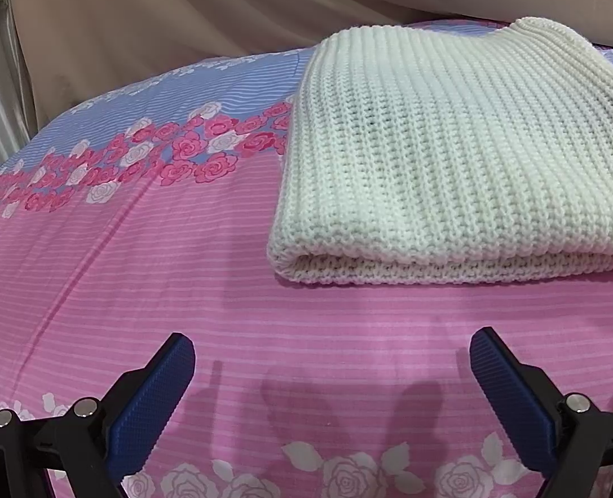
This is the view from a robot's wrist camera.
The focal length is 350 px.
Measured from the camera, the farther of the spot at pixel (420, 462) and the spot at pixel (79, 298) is the spot at pixel (79, 298).
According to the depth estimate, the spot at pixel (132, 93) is 15.5 inches from the camera.
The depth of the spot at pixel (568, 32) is 6.5 inches.
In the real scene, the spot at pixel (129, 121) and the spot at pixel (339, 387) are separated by 13.7 inches, point to point.
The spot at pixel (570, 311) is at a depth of 4.9 inches.
